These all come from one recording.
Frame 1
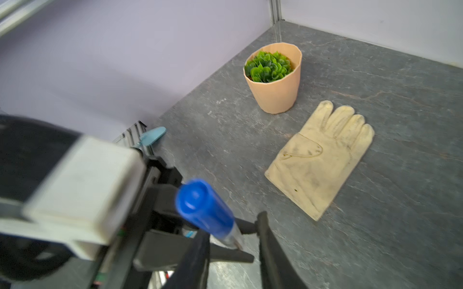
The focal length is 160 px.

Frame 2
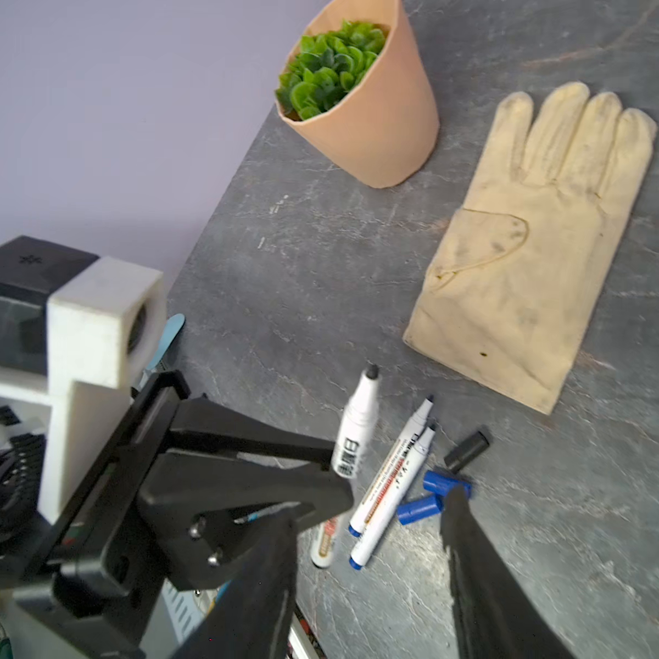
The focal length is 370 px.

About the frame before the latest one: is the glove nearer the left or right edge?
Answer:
right
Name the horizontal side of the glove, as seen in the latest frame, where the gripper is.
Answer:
left
